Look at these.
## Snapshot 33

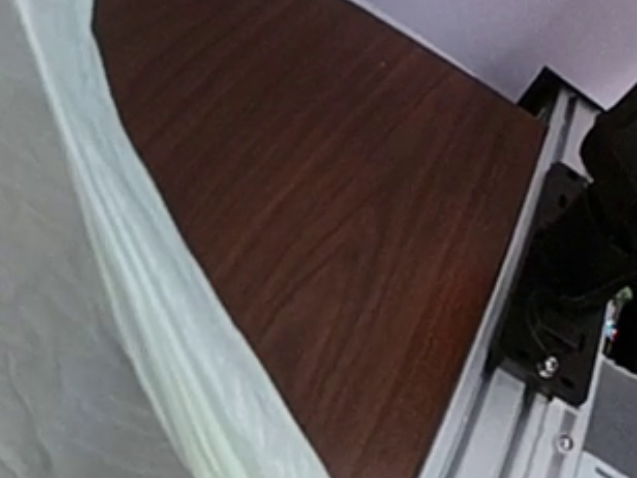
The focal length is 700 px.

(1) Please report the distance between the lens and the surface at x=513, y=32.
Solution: 22.8 in
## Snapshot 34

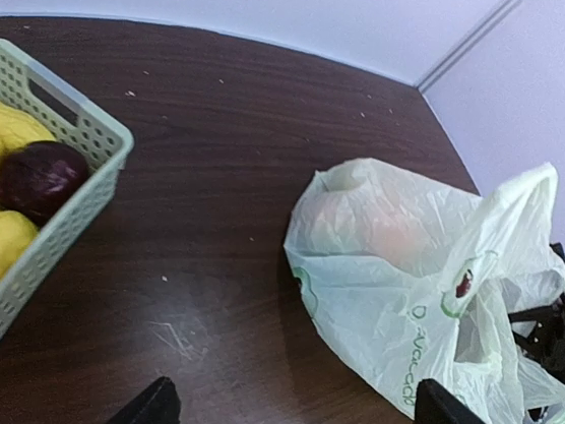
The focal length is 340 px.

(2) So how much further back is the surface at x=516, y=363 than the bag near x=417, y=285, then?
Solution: 2.5 in
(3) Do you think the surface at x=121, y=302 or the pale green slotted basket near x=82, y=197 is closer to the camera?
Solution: the pale green slotted basket near x=82, y=197
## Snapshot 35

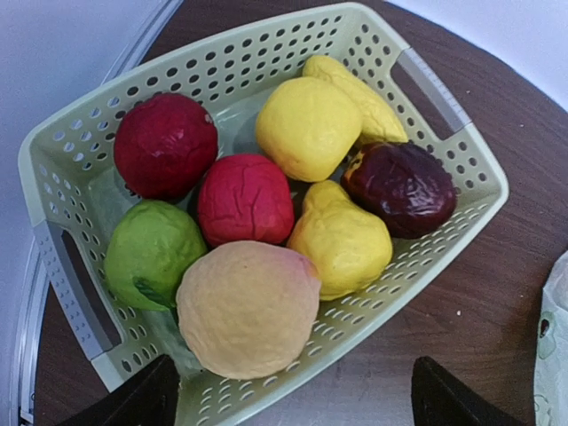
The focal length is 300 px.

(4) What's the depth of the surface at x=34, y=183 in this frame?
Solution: 5.1 in
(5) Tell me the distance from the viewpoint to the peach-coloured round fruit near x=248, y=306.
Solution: 5.1 in
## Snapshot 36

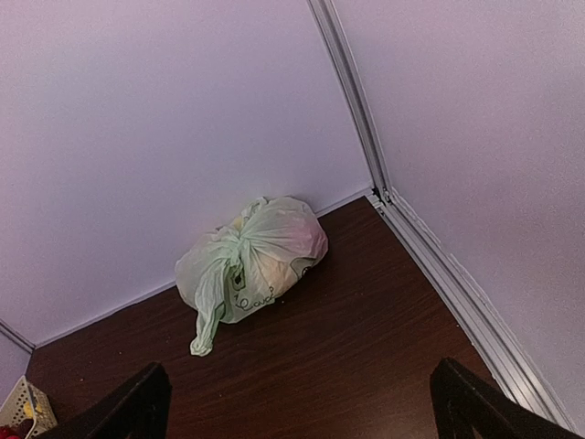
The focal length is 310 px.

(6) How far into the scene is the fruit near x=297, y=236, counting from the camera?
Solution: 19.3 in
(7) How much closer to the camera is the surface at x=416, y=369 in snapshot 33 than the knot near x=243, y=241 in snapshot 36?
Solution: 4.3 in
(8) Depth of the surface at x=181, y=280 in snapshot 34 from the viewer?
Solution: 12.0 in
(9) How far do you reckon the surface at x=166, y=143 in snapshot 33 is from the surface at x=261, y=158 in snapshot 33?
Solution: 2.3 in
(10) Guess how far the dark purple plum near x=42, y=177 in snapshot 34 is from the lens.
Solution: 8.4 in
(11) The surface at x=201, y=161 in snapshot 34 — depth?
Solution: 15.0 in
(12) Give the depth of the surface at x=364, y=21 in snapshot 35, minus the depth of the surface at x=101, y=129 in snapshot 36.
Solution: -10.1 in
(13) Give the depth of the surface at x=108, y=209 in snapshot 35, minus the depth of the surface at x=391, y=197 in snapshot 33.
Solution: -9.1 in
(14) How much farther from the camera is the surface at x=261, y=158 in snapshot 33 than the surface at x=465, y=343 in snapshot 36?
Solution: 3.7 in
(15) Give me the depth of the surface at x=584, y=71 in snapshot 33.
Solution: 22.7 in
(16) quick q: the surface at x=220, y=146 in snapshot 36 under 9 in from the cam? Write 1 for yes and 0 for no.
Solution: 0
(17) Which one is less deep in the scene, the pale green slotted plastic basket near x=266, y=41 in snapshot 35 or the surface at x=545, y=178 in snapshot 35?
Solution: the pale green slotted plastic basket near x=266, y=41 in snapshot 35
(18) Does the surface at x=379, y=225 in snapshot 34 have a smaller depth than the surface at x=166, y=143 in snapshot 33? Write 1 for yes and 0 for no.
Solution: 1
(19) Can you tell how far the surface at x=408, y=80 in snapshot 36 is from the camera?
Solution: 13.3 in
